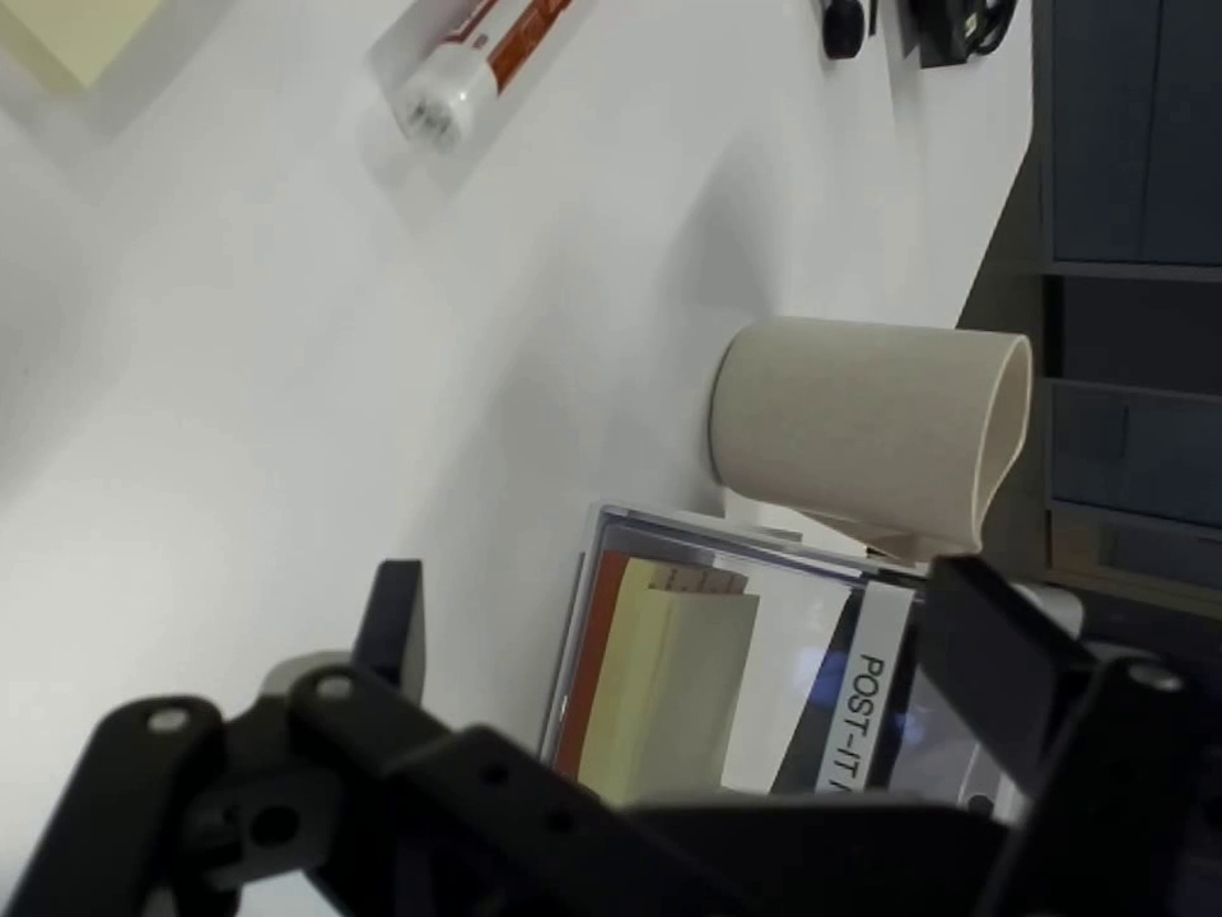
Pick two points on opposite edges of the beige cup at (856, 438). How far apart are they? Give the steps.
Physical size ≈ 12.6 cm
Edges: (710, 428), (1019, 451)
Apparent size = √((1019 − 710)² + (451 − 428)²) = 310 px
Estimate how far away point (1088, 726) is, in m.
0.101
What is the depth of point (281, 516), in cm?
21.3
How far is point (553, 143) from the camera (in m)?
0.266
